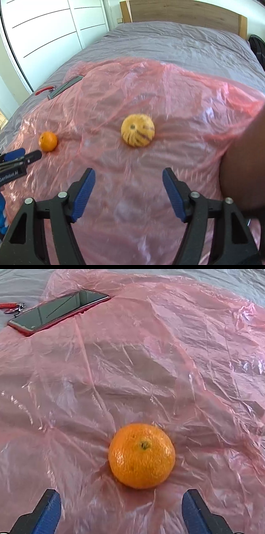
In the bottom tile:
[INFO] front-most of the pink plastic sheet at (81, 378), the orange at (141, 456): orange
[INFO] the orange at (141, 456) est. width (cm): 4.6
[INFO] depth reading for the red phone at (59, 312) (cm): 29.0
